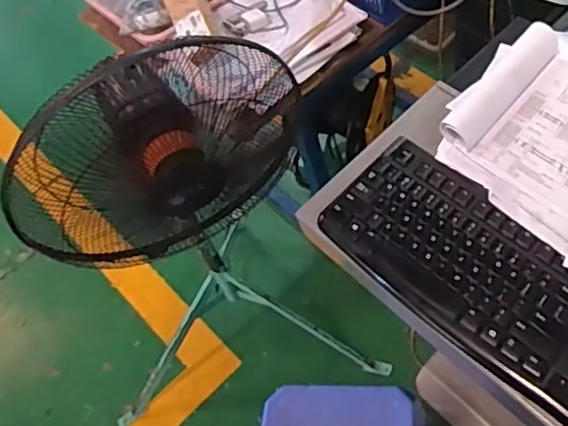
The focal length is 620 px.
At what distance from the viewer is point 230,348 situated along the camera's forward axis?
1.96 meters

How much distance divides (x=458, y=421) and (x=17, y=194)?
1105mm

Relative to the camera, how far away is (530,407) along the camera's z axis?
582 millimetres

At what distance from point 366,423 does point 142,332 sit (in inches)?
44.25

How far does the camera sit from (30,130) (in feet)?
2.93

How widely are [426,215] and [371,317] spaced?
3.811 feet

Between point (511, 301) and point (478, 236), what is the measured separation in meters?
0.08

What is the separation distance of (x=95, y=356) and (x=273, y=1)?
4.098ft

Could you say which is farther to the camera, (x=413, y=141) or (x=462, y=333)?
(x=413, y=141)

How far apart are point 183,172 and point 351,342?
39.18 inches

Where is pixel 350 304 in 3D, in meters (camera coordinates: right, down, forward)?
(0.200, 0.260, 1.842)

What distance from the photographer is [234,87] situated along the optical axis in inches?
48.07

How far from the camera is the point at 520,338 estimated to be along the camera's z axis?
0.59 meters

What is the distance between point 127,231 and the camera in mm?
1043

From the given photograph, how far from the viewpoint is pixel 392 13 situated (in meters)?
1.33

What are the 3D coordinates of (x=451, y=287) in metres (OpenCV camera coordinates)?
(0.174, 0.077, 0.636)

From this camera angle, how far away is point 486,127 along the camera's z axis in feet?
2.30

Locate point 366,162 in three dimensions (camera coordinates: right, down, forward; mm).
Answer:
(100, -61, 742)

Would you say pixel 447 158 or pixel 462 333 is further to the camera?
pixel 447 158

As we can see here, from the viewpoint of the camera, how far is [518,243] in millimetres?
636
